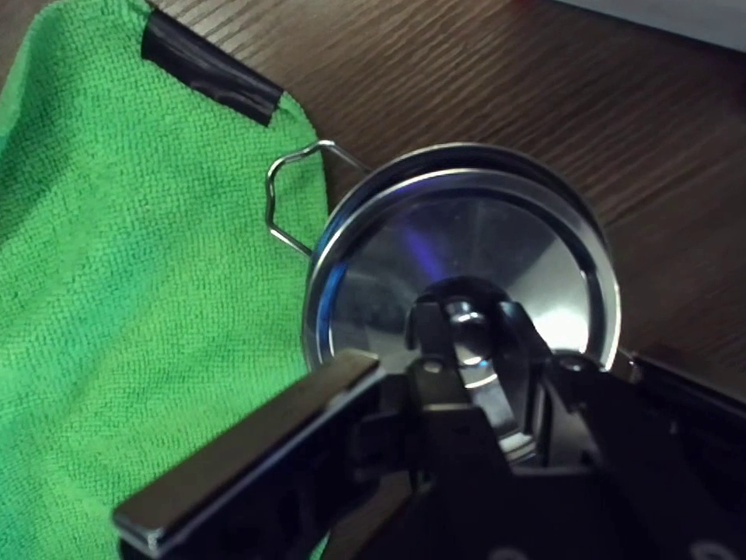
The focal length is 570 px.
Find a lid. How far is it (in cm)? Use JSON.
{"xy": [478, 224], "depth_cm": 18.2}
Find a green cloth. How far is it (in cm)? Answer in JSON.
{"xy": [95, 282], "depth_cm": 20.2}
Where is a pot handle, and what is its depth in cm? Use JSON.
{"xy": [322, 145], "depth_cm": 20.4}
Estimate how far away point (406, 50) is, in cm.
19.8
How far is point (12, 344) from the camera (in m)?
0.20
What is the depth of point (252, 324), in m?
0.22
